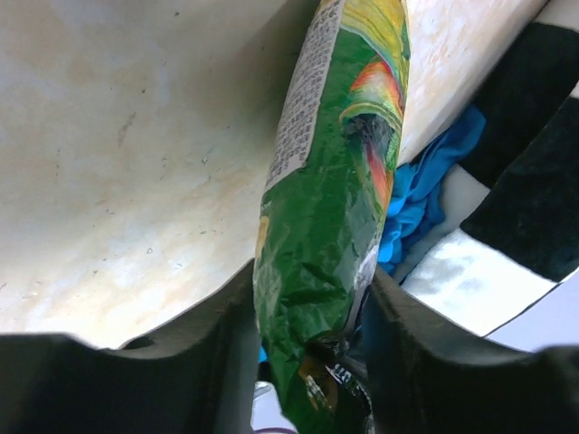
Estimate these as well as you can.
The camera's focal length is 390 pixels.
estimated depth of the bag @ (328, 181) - 92 millimetres
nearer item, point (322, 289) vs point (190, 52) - point (322, 289)
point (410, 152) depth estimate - 369 millimetres
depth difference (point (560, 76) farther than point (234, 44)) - 214 millimetres
